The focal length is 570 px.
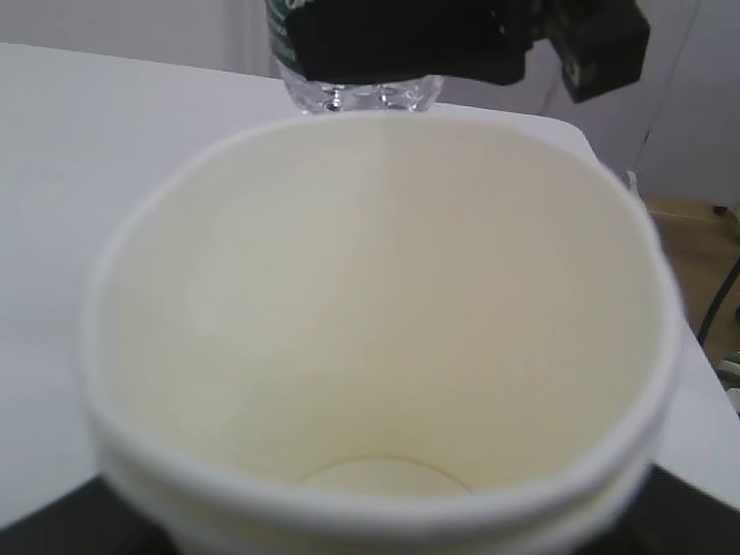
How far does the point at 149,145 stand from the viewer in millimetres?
361

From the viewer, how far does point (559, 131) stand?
1.514 ft

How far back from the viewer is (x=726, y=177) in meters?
1.782

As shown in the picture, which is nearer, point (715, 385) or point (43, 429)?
point (43, 429)

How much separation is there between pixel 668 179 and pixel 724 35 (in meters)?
0.441

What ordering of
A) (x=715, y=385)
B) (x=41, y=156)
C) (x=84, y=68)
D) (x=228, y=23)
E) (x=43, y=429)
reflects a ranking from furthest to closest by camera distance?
1. (x=228, y=23)
2. (x=84, y=68)
3. (x=41, y=156)
4. (x=715, y=385)
5. (x=43, y=429)

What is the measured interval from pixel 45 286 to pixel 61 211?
0.205ft

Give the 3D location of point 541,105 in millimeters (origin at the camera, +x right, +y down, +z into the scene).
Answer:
(501, -446, 1667)

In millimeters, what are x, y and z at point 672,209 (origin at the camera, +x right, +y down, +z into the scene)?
(989, -159, 1877)

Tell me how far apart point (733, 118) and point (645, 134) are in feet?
0.781

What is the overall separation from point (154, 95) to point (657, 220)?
1.779 meters

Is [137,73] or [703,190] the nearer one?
[137,73]

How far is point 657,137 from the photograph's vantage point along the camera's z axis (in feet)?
5.672

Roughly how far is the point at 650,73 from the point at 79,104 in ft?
5.345

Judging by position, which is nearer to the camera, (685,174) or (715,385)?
(715,385)

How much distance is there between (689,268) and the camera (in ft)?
5.308

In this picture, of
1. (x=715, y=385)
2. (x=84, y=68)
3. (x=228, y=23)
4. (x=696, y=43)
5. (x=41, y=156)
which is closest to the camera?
(x=715, y=385)

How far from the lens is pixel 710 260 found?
1664 millimetres

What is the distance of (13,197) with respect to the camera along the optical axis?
29.3 centimetres

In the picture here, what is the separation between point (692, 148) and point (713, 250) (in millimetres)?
314

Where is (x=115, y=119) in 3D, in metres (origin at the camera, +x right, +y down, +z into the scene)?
(-0.172, -0.093, 0.386)

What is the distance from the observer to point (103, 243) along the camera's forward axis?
270 millimetres

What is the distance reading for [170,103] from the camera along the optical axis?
42.0 centimetres
